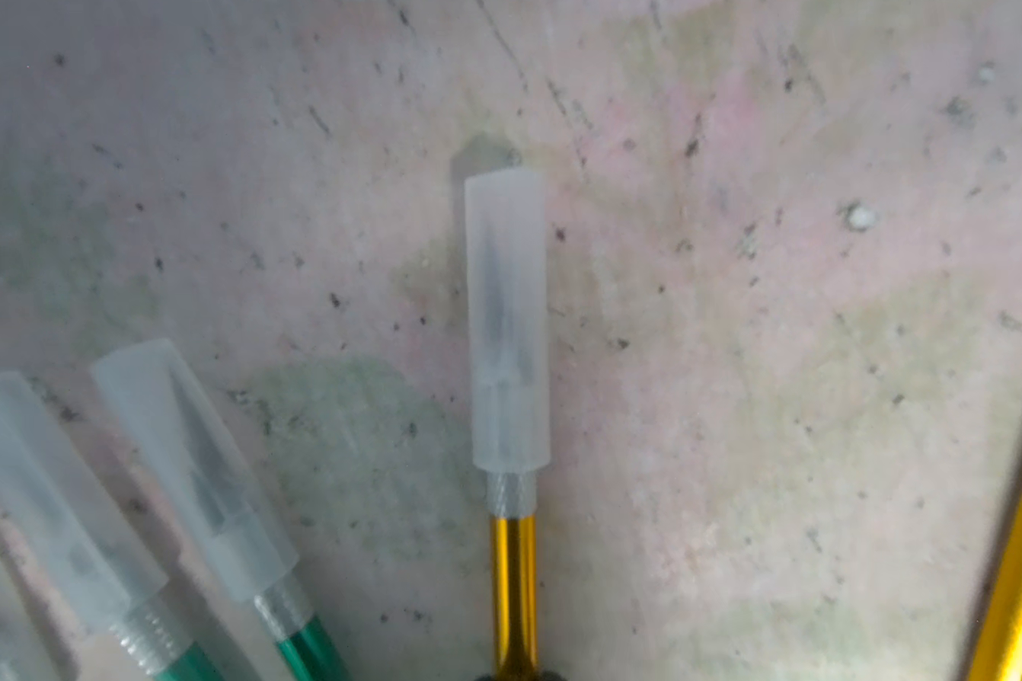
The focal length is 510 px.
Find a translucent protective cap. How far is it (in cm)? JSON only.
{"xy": [505, 194], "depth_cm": 7.6}
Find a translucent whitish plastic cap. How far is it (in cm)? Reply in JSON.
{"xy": [27, 464], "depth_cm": 8.5}
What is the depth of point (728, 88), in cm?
7.5
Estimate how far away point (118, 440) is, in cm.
8.4
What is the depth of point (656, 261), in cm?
8.0
